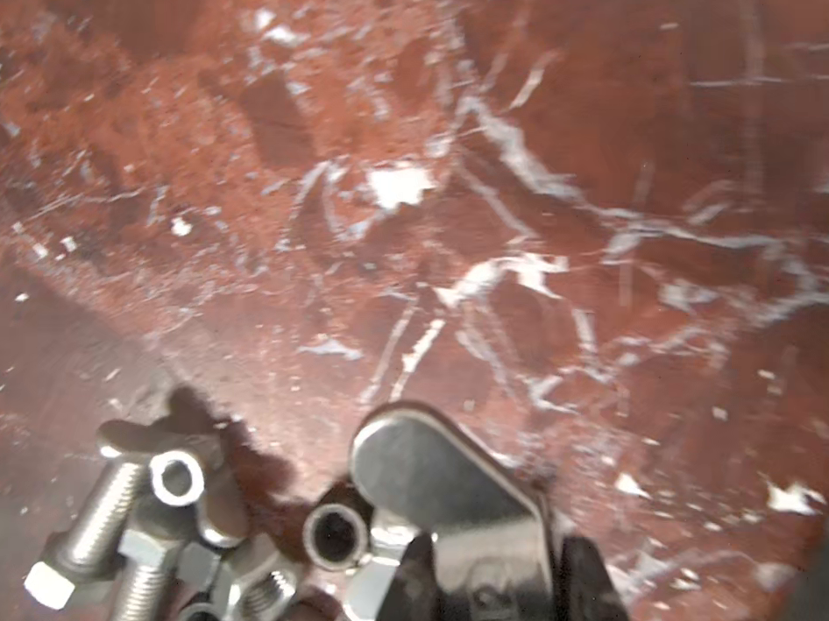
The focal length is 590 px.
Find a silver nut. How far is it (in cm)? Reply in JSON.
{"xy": [254, 588], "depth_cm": 18.5}
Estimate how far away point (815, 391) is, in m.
0.186
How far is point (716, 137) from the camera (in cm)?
18.9
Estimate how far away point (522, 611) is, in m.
0.086
